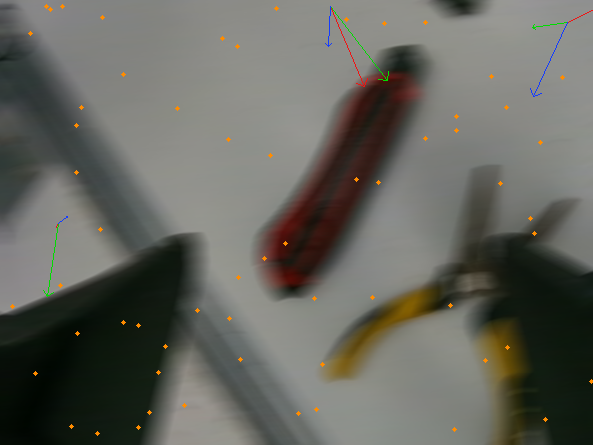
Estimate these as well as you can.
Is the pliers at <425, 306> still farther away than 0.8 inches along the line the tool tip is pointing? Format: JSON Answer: {"result": true}
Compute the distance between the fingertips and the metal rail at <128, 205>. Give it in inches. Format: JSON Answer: {"result_in": 10.3}
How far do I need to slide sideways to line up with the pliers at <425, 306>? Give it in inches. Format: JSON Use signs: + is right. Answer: {"right_in": 1.7}
